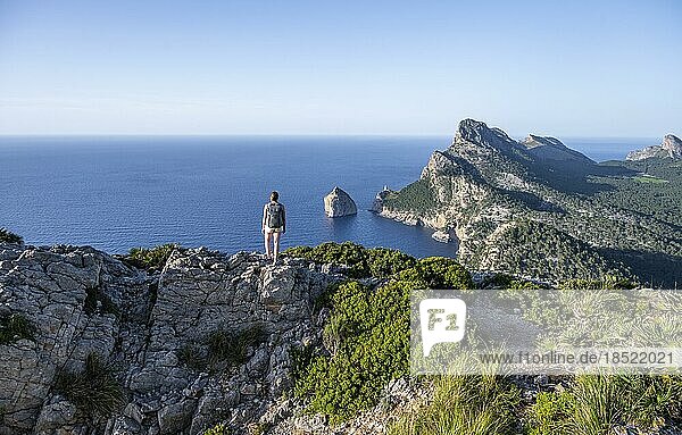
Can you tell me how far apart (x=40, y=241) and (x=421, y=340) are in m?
80.1

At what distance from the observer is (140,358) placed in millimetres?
10828

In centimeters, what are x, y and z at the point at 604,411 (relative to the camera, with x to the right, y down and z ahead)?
(433, 320, 732)

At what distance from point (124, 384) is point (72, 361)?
4.18 ft

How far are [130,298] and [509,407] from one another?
33.1 feet

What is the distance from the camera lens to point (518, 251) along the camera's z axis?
73125 mm

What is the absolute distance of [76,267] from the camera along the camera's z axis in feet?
38.0

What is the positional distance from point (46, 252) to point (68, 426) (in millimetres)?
4534

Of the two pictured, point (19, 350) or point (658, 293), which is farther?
point (658, 293)

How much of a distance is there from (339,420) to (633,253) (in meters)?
79.0

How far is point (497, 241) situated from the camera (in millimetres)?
77750

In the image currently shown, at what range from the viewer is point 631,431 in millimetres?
7215

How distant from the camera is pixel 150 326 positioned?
38.1 ft

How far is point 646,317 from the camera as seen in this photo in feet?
33.2

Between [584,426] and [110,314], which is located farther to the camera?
[110,314]

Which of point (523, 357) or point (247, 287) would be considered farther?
point (247, 287)

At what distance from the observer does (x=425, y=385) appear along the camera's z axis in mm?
8898

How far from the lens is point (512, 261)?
70.9 m

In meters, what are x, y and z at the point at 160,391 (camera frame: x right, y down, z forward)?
(-4.20, 4.05, 10.37)

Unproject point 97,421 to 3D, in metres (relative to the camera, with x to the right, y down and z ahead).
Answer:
(-5.29, 4.44, 9.65)

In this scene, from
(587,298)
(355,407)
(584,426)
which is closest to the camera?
(584,426)

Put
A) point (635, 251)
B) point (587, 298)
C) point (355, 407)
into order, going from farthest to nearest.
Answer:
point (635, 251), point (587, 298), point (355, 407)

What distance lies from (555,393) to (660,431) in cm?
159
